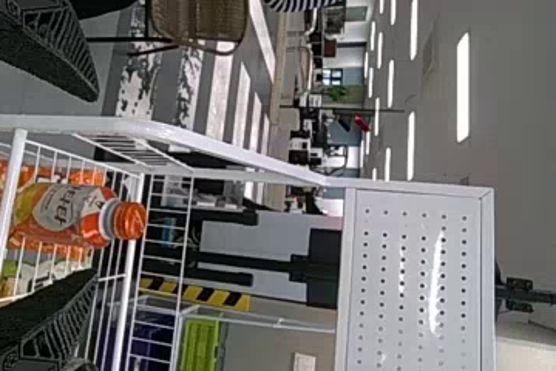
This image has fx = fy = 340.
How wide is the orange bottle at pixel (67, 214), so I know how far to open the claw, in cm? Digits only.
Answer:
6.0
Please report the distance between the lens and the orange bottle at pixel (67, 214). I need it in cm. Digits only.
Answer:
32.2
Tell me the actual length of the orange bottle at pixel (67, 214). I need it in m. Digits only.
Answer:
0.136
